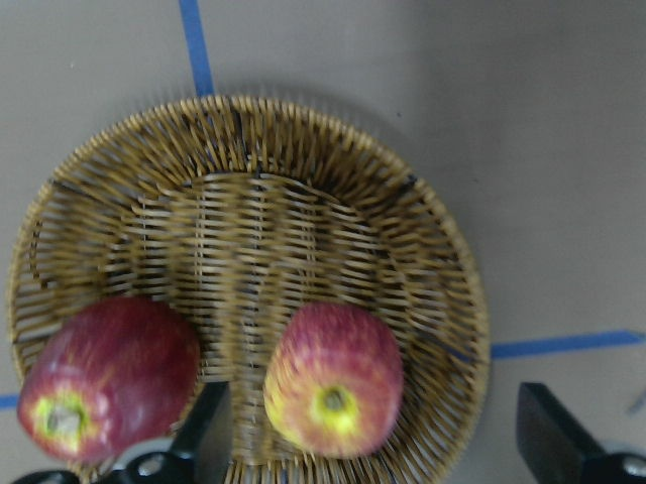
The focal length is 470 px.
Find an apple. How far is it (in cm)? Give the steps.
Position in the image: (333, 388)
Edge pixels: (317, 454), (354, 306)
Size in pixels = √((354 − 317)² + (454 − 306)²) = 153 px
Real size ≈ 7.1 cm
Depth = focal length × real size / size in pixels = 470 × 7.1 / 153 = 21.8 cm
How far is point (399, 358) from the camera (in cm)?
22.5
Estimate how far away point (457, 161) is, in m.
0.249
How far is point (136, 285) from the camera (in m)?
0.261
